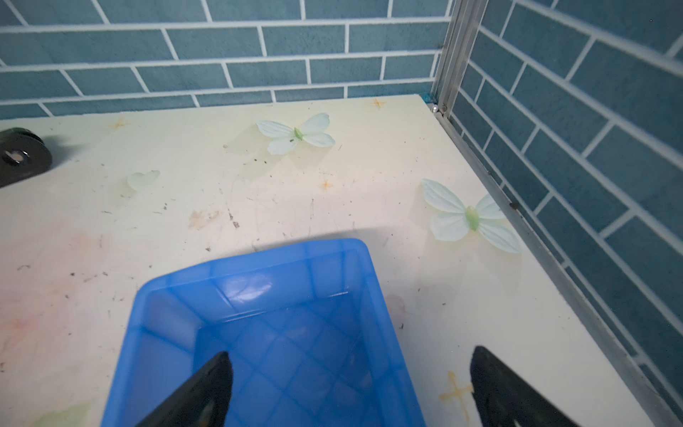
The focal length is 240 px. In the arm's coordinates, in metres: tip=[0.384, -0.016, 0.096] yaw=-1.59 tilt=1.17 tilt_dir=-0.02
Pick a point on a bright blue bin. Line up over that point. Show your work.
Bright blue bin: pixel (288, 306)
Going straight down, the gripper lands at: (343, 391)
Error right in the picture ≈ -0.042 m
Error up in the picture ≈ 0.051 m
Picture right, in the arm's axes = (cos(yaw), sin(yaw)) = (cos(-1.59), sin(-1.59)) = (-0.019, -1.000)
Picture up, in the arm's axes = (-sin(yaw), cos(yaw)) = (1.000, -0.019)
Move = error right × picture right + error up × picture up = -0.042 × (-0.019, -1.000) + 0.051 × (1.000, -0.019) = (0.052, 0.041) m
Target = tip + move = (0.384, -0.016) + (0.052, 0.041) = (0.436, 0.025) m
Length of the move = √(0.052² + 0.041²) = 0.066 m
Lined up before the move (within 0.02 m)? 0.066 ≥ 0.02, so no
